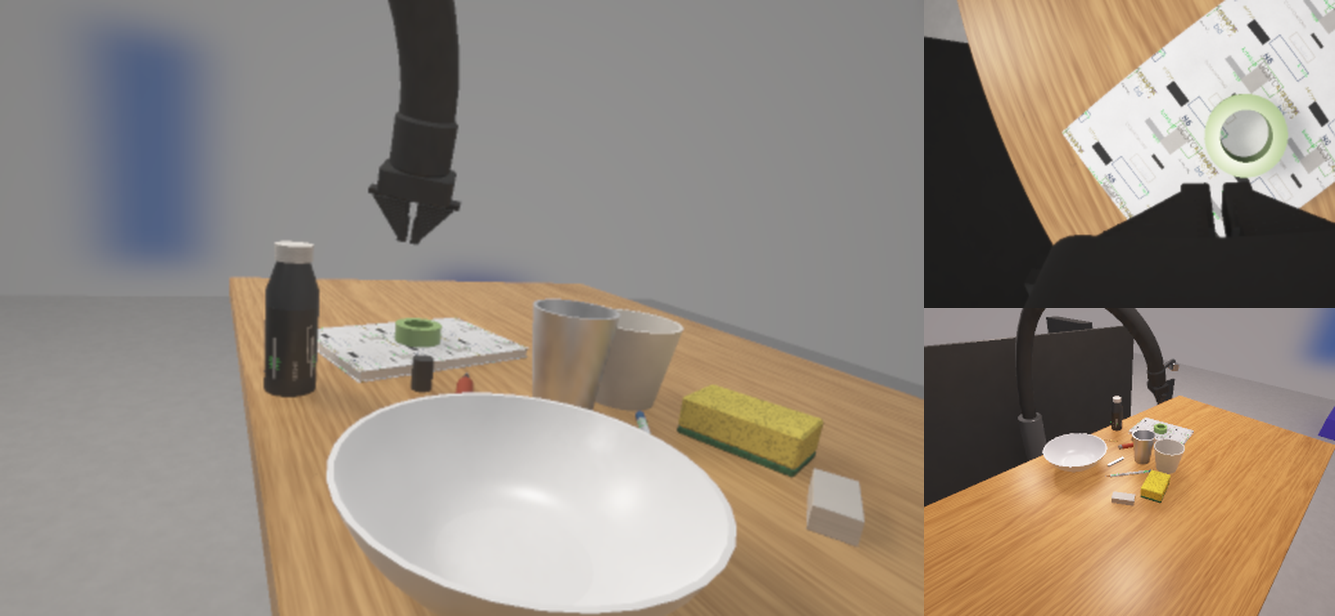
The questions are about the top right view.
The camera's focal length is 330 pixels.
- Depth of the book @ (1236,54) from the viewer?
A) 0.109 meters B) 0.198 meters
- B)
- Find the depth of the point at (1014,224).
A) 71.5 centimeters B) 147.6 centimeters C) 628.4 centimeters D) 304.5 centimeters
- A)
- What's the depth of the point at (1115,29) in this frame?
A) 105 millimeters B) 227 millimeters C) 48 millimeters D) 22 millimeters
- B)
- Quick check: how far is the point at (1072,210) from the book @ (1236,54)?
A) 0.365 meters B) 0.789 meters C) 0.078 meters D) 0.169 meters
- D)
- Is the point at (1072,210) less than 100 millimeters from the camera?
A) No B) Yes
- A)
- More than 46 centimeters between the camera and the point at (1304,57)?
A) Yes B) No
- B)
